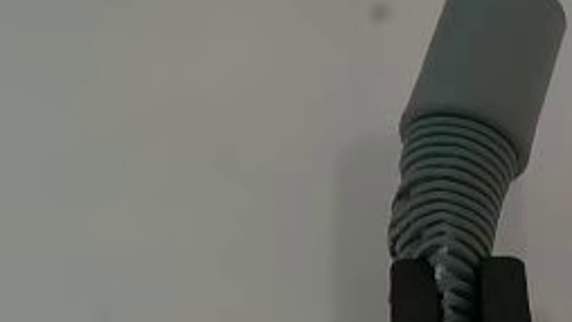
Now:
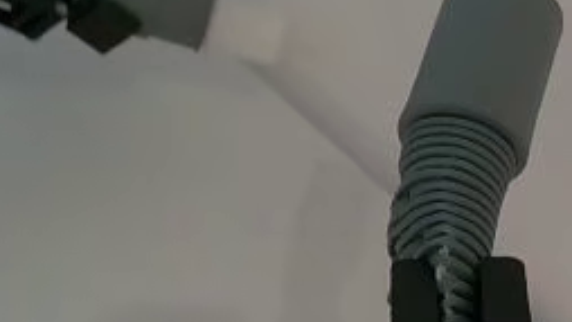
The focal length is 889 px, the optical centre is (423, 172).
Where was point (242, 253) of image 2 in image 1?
out of view
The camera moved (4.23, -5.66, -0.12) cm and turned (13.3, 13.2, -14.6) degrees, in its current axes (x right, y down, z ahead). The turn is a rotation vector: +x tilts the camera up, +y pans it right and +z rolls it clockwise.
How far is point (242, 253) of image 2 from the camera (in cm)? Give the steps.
Match in image 1: out of view, so can't triangulate
Estimated depth ≈ 32.5 cm
